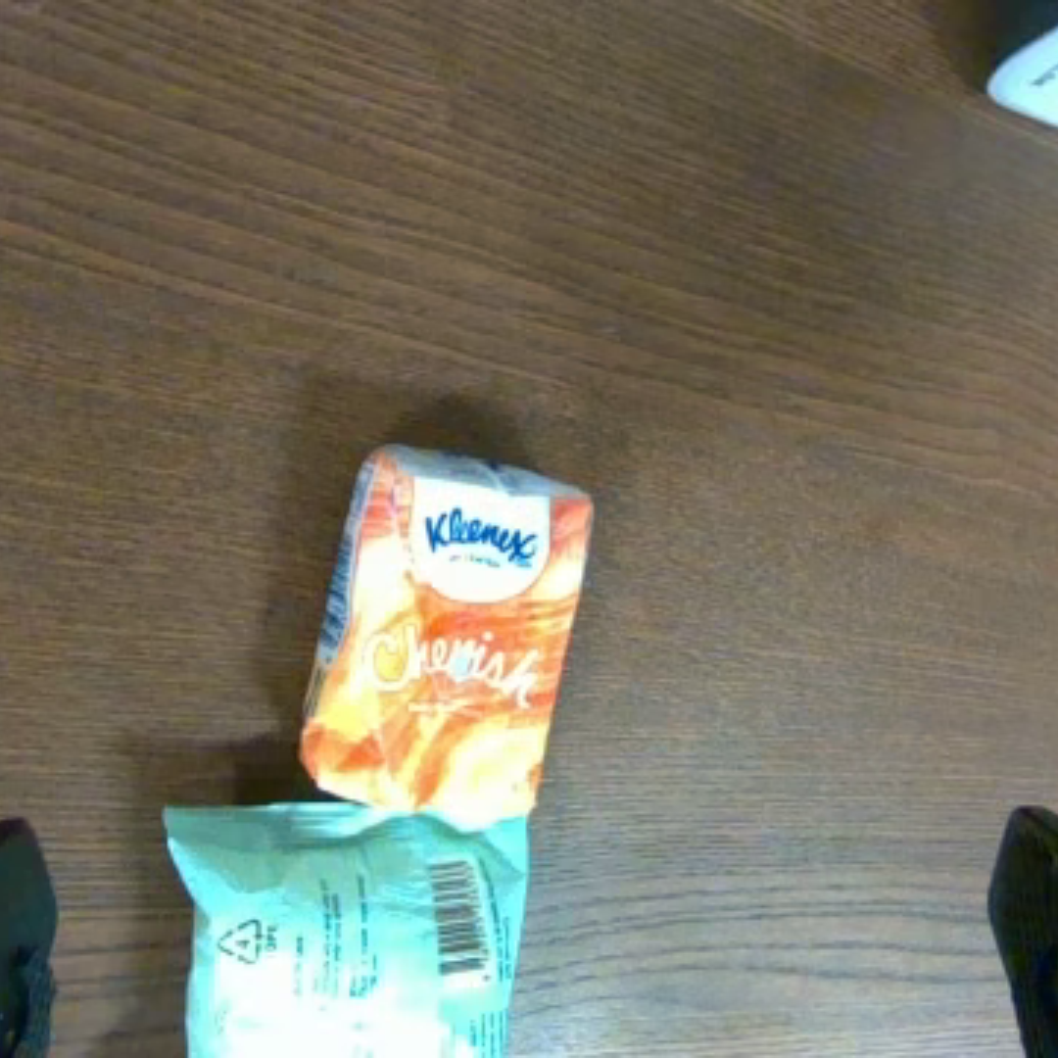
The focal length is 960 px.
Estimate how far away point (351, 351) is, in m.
0.220
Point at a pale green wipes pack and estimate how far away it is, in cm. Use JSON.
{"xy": [360, 900], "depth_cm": 20.4}
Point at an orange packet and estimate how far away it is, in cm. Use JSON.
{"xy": [456, 577], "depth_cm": 20.8}
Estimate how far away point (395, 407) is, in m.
0.226
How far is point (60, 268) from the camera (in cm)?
19.6
